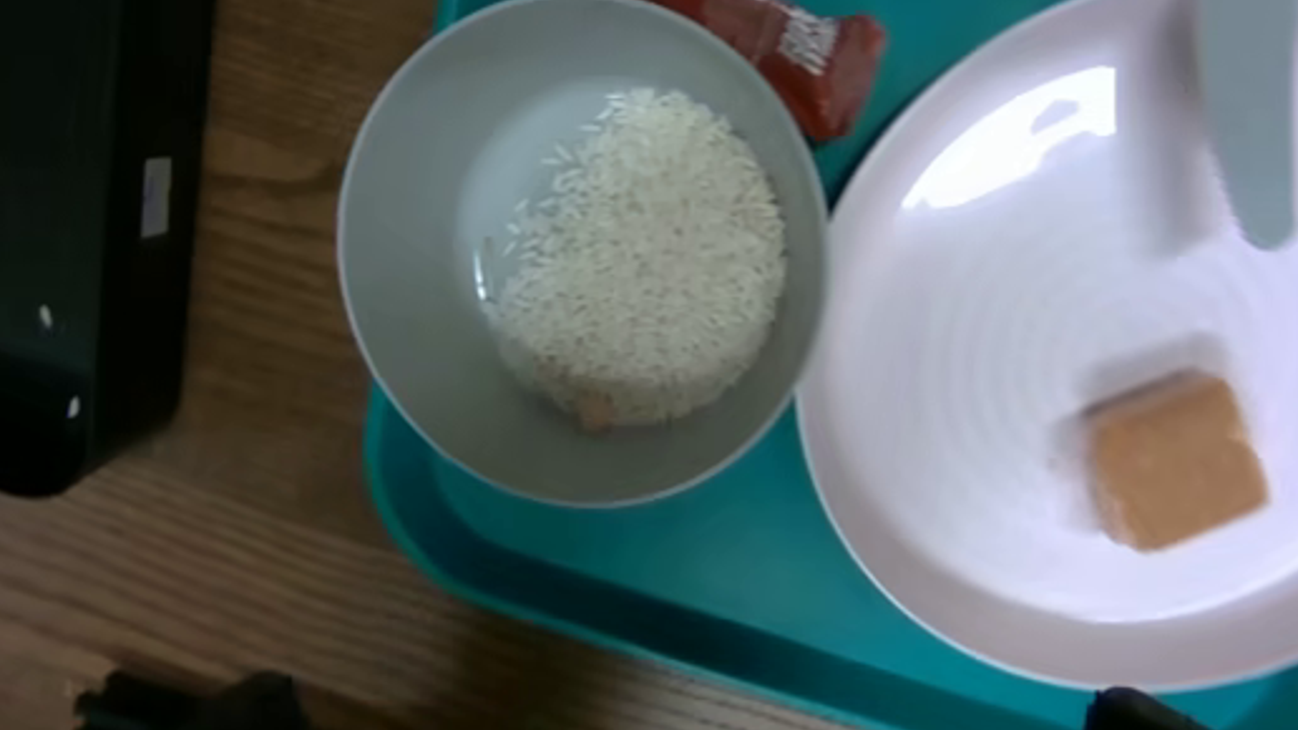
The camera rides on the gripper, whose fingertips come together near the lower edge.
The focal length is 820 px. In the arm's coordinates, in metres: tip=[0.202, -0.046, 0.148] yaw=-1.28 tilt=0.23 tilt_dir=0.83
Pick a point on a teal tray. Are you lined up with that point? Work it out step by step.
Teal tray: at (708, 580)
Spot straight below the gripper: (748, 451)
Gap right in the picture ≈ -0.014 m
Gap up in the picture ≈ -0.056 m
Picture right, in the arm's axes = (cos(yaw), sin(yaw)) = (cos(-1.28), sin(-1.28)) = (0.287, -0.958)
Picture up, in the arm's axes = (-sin(yaw), cos(yaw)) = (0.958, 0.287)
Move = gap right × picture right + gap up × picture up = -0.014 × (0.287, -0.958) + (-0.056) × (0.958, 0.287) = (-0.058, -0.003) m
Target = tip + move = (0.202, -0.046) + (-0.058, -0.003) = (0.144, -0.049) m
Distance to move = √((-0.058)² + (-0.003)²) = 0.058 m
Lined up (within 0.02 m)? 0.058 ≥ 0.02, so no
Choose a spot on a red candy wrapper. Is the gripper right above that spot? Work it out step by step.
Red candy wrapper: at (813, 51)
Spot straight below the gripper: (748, 451)
Gap right in the picture ≈ 0.012 m
Gap up in the picture ≈ 0.097 m
Picture right, in the arm's axes = (cos(yaw), sin(yaw)) = (cos(-1.28), sin(-1.28)) = (0.287, -0.958)
Picture up, in the arm's axes = (-sin(yaw), cos(yaw)) = (0.958, 0.287)
Move = gap right × picture right + gap up × picture up = 0.012 × (0.287, -0.958) + 0.097 × (0.958, 0.287) = (0.096, 0.016) m
Target = tip + move = (0.202, -0.046) + (0.096, 0.016) = (0.298, -0.030) m
Distance to move = √(0.096² + 0.016²) = 0.097 m
Lined up (within 0.02 m)? 0.097 ≥ 0.02, so no
